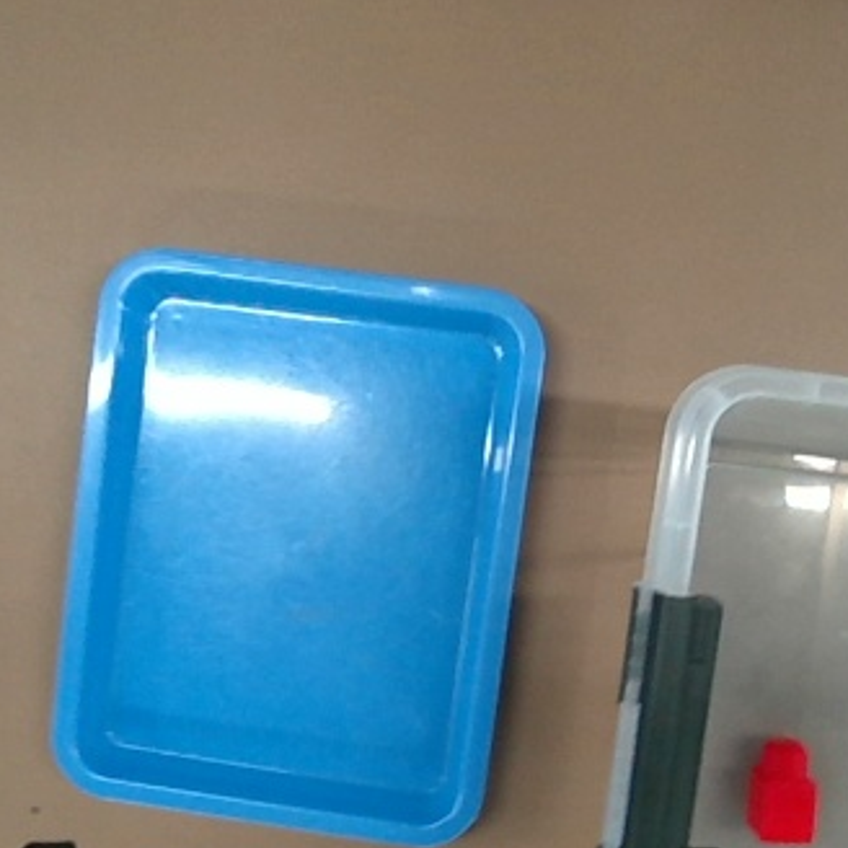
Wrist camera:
<question>If a gripper can open just wide enough to grasp the red block at x=784, y=795, can it open wide enough to grasp the blue tray at x=301, y=570?
[1] no [2] yes</question>
<answer>1</answer>
<question>If a report wrongly lists one of the blue tray at x=301, y=570 or the red block at x=784, y=795 as the larger, which one does it list?
[1] the red block [2] the blue tray</question>
<answer>1</answer>
